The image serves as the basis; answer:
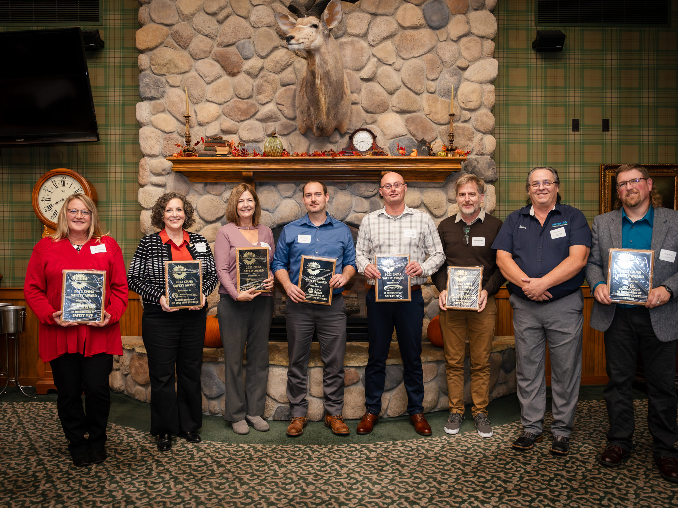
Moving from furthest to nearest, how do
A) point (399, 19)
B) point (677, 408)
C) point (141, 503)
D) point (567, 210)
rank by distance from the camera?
point (399, 19), point (677, 408), point (567, 210), point (141, 503)

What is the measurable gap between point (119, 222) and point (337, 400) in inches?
114

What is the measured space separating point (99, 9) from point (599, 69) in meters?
5.07

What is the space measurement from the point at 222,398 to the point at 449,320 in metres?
1.83

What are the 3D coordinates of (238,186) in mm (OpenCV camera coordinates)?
(-668, -453, 2739)

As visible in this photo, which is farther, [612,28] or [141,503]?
[612,28]

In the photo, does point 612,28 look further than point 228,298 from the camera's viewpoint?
Yes

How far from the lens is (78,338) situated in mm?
2412

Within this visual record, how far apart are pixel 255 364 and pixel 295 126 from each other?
7.24 ft

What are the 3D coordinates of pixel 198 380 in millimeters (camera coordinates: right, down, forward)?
(-928, 843, 2737)

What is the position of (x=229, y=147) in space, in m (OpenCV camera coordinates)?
(-0.97, -0.95, 3.68)

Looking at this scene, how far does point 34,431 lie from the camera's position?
9.71 ft

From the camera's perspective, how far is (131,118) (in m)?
4.17

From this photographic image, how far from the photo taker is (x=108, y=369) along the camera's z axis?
2.54 metres

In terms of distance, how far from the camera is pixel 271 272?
2902 millimetres

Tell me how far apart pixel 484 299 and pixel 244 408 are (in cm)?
181

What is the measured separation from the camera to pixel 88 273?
239cm

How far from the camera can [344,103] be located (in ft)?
12.1

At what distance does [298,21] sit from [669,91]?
3803 mm

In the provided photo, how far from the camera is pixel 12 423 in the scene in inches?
123

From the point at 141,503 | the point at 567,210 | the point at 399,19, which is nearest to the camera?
the point at 141,503

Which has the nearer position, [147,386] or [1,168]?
[147,386]

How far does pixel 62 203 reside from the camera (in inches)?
155
